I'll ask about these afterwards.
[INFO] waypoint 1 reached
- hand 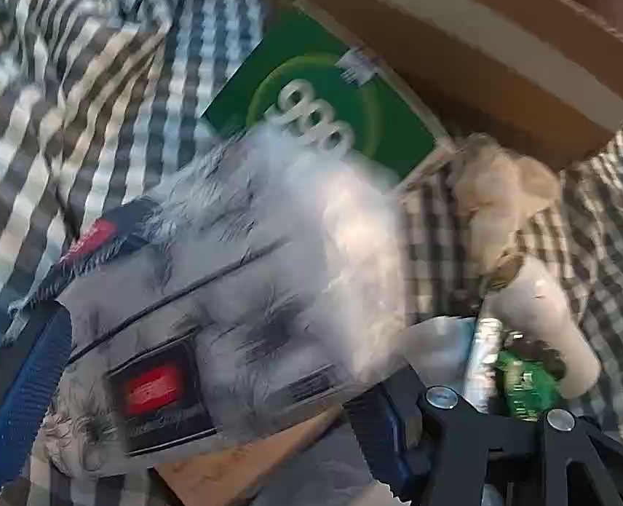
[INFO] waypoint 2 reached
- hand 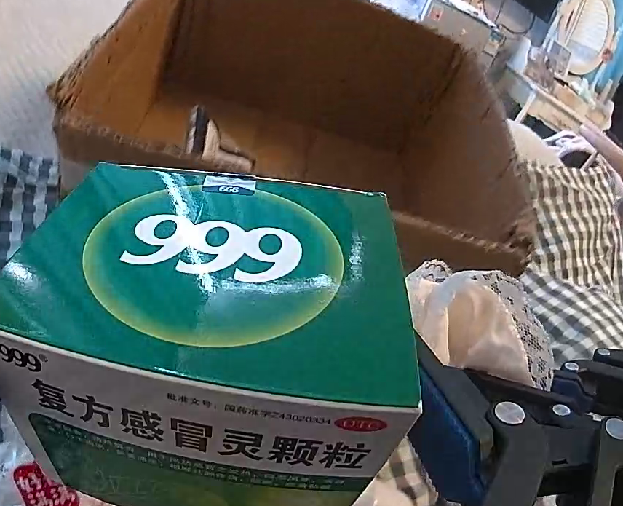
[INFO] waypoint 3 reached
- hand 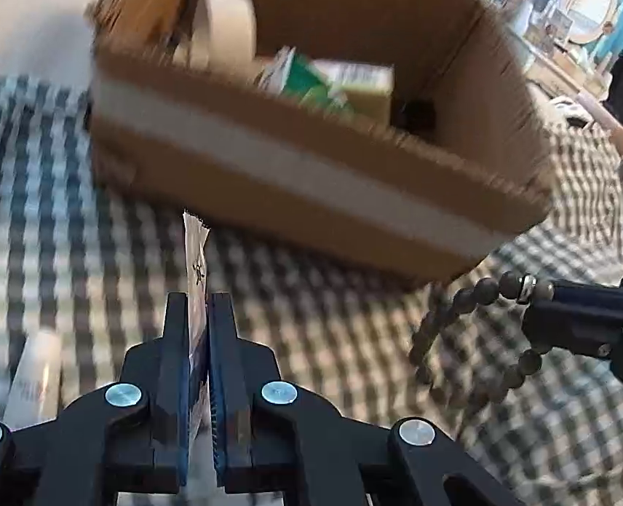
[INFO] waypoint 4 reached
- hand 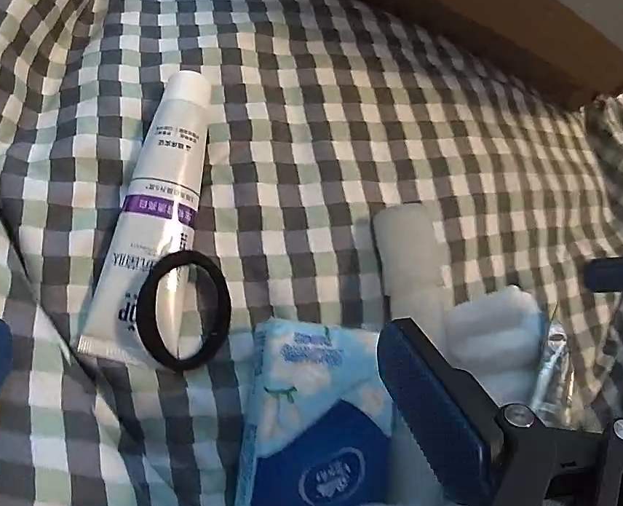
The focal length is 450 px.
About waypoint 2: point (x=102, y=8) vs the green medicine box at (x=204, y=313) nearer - The green medicine box at (x=204, y=313).
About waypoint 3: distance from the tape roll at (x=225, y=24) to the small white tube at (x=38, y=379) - 233 mm.
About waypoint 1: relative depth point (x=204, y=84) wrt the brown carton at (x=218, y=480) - 120 mm.
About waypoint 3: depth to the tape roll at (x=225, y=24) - 254 mm.
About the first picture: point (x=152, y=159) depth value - 219 mm.
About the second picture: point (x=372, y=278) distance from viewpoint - 99 mm.
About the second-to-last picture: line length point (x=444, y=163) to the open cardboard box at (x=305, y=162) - 67 mm.
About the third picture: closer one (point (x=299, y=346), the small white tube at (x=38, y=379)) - The small white tube at (x=38, y=379).
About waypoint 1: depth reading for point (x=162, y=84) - 248 mm.
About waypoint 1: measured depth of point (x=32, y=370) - 76 mm.
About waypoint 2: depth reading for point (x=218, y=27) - 335 mm.
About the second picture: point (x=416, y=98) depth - 381 mm.
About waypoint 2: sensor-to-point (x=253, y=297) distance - 88 mm.
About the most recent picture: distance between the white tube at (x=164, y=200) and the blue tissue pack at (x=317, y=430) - 91 mm.
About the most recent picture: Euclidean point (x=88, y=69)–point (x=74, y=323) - 107 mm.
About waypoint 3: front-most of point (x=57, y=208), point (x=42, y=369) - Point (x=42, y=369).
